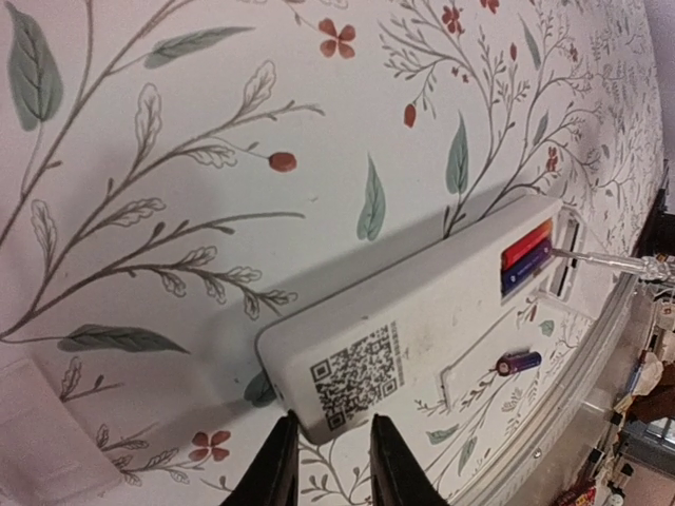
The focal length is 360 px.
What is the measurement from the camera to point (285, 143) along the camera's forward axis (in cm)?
9.4

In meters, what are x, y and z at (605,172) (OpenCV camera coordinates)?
(0.224, -0.062, 0.234)

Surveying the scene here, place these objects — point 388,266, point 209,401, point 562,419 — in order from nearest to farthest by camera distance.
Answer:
point 209,401 → point 388,266 → point 562,419

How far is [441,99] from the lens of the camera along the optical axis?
121 millimetres

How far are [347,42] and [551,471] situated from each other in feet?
1.71

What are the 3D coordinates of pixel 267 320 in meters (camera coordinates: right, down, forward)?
(-0.019, 0.021, 0.101)

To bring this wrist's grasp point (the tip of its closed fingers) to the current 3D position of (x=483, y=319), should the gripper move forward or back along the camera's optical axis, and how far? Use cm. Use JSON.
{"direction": "forward", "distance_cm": 3.1}

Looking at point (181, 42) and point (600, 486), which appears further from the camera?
point (600, 486)

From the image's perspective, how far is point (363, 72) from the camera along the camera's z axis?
4.03 inches

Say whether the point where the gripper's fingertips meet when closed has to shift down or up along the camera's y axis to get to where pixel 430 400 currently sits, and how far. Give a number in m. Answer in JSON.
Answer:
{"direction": "down", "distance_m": 0.018}

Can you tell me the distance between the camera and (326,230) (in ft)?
0.35

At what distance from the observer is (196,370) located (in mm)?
92

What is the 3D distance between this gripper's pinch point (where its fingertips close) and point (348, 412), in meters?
0.007

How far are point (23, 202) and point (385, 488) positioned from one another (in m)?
0.11

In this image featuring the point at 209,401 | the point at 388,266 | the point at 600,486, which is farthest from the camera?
the point at 600,486

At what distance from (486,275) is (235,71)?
104 mm

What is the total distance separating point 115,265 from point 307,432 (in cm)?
6.7

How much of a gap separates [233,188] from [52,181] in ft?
0.15

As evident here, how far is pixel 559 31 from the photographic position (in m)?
0.17

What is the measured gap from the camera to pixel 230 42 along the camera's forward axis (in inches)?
3.16

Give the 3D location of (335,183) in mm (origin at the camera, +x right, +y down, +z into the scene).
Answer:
(1, -19, 105)

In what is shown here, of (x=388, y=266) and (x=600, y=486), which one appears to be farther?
(x=600, y=486)

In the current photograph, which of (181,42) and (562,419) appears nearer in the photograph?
(181,42)

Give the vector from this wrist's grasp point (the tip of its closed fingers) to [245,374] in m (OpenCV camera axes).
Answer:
(-0.027, -0.014, 0.007)

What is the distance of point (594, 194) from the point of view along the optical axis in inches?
8.77

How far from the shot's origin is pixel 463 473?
194 millimetres

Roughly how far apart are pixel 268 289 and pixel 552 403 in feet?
0.96
